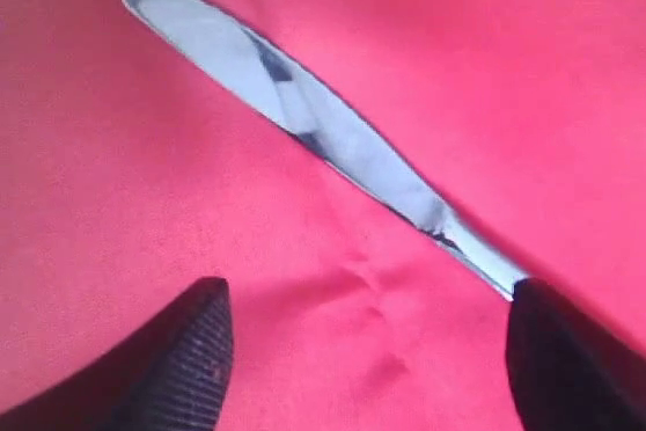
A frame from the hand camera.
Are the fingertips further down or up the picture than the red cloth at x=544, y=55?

Down.

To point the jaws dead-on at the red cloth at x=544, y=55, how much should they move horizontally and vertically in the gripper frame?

Right: 4.9 cm and up: 4.5 cm.

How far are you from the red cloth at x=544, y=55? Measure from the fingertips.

9.0 cm.

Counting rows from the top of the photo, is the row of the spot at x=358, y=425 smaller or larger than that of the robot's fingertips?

Larger.

